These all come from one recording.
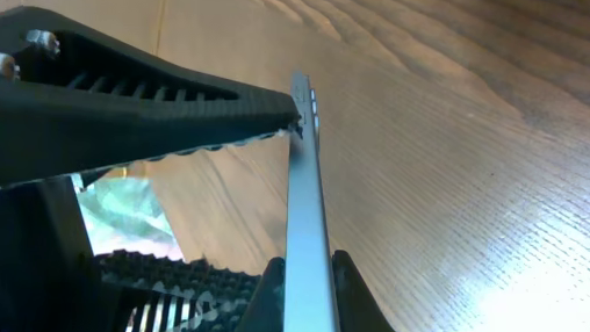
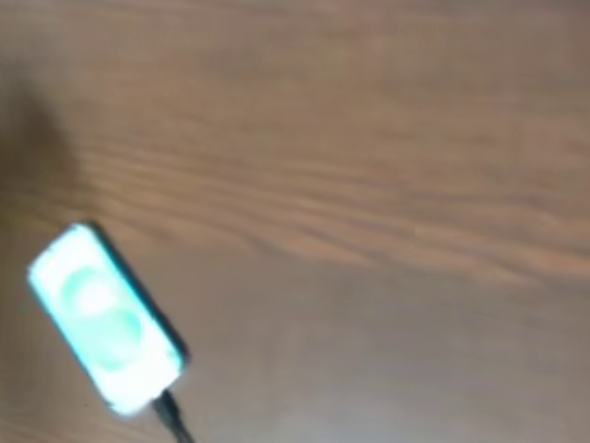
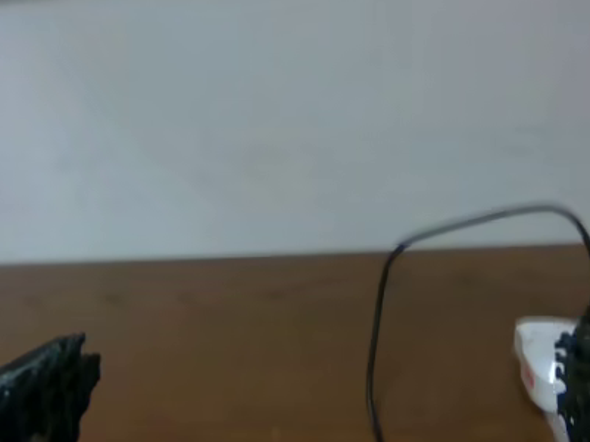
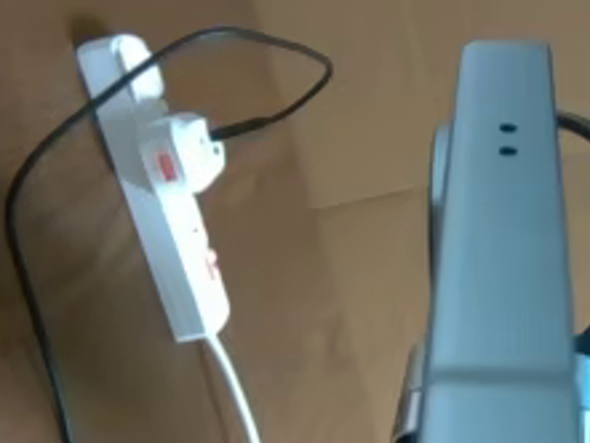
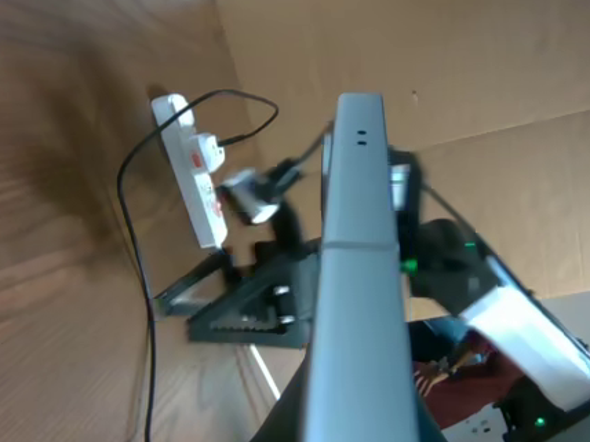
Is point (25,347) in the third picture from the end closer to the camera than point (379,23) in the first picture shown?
Nope.
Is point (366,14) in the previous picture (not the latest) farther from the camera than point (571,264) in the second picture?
Yep.
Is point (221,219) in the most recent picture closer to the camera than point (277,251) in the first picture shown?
Nope.
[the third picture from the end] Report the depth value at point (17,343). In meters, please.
Approx. 0.531 meters.
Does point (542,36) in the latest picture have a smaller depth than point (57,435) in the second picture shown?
Nope.
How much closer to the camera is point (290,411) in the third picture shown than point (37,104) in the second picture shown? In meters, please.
0.228 meters.
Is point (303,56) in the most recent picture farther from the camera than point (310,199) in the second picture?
Yep.
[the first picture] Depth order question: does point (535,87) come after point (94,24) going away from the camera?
Nope.
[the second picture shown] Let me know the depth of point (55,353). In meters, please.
Approx. 0.549 meters.
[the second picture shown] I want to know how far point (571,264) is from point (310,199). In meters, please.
Approx. 0.184 meters.
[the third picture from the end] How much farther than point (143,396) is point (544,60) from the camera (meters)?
Approx. 0.103 meters.
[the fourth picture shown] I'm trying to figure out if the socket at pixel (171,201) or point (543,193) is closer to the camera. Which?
Point (543,193).
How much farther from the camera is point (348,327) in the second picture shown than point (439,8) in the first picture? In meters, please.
0.247 meters.
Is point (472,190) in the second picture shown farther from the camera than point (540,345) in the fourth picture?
Yep.
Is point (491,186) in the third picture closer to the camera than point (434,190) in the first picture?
Nope.
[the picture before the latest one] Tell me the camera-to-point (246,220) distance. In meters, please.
Approx. 0.816 meters.
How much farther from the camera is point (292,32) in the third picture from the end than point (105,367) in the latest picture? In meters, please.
0.148 meters.
